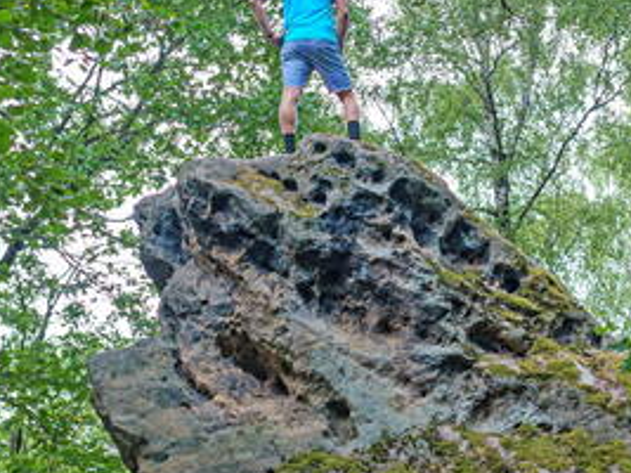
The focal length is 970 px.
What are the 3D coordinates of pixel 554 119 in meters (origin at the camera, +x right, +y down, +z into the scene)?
(4.66, -2.28, 18.52)

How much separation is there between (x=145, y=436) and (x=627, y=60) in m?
14.2

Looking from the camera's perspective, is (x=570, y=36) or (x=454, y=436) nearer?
(x=454, y=436)

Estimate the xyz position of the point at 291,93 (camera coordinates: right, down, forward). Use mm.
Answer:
(-196, -1363, 9424)

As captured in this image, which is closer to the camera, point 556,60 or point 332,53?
point 332,53

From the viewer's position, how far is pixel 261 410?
7013 millimetres

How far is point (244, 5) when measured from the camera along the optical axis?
566 inches

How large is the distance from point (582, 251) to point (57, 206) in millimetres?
16067

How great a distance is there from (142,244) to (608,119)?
13.0 m

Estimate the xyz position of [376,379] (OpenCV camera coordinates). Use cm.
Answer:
(45, 101, 686)

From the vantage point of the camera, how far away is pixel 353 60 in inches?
716

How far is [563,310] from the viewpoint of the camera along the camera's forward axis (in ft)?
24.7

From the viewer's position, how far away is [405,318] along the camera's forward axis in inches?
282

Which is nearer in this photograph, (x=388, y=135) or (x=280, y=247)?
(x=280, y=247)

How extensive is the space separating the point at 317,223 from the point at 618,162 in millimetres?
13847

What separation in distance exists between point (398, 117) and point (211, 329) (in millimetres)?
12060

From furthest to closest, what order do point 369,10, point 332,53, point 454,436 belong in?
1. point 369,10
2. point 332,53
3. point 454,436

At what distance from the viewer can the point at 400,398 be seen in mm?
6741

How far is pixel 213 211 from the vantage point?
800cm

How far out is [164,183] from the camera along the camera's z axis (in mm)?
13610

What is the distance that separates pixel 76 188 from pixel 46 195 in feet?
11.8

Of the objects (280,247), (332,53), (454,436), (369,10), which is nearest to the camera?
(454,436)

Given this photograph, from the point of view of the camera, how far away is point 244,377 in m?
7.40
